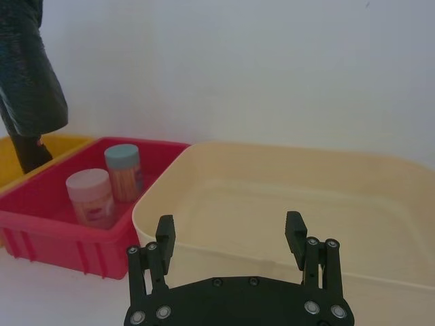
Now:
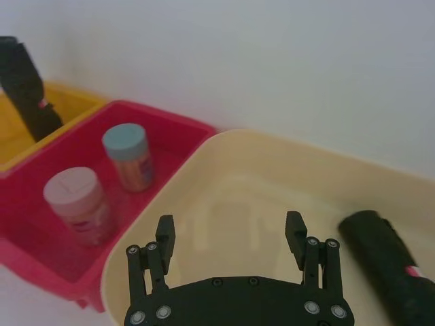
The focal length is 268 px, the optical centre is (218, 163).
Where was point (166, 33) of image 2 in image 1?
[149, 78]
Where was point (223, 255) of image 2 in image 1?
[213, 229]
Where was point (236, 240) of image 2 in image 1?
[222, 219]
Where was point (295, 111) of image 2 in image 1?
[248, 121]
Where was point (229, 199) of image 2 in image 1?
[209, 196]
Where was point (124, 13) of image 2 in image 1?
[116, 67]
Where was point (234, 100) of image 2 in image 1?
[202, 121]
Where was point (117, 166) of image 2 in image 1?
[117, 173]
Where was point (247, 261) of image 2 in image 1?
[233, 229]
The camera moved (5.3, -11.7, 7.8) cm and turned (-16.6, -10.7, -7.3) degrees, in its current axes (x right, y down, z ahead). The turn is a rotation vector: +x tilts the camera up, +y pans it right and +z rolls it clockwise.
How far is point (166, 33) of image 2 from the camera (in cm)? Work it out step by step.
Match in image 1: (149, 78)
Lens distortion: small
With the camera's turn undone = (149, 78) rotated by (16.6, 10.7, 7.3) degrees = (212, -21)
Disparity in y = -21 - 33 = -54 px
Pixels from centre = -21 - 163 = -184 px
Depth = (focal length * move down - pixels from centre * move ahead) / disparity = (268 * (-11.7) - (-184) * 7.8) / (-54) = (-3135.6 - (-1435.2)) / (-54) = -1700.4 / (-54) = 31.5 cm
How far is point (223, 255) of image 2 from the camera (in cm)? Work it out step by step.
Match in image 1: (213, 229)
Lens distortion: small
With the camera's turn undone = (213, 229) rotated by (16.6, 10.7, 7.3) degrees = (260, 152)
Disparity in y = 152 - 255 = -103 px
Pixels from centre = 152 - 163 = -11 px
Depth = (focal length * move down - pixels from centre * move ahead) / disparity = (268 * (-11.7) - (-11) * 7.8) / (-103) = (-3135.6 - (-85.8)) / (-103) = -3049.8 / (-103) = 29.6 cm
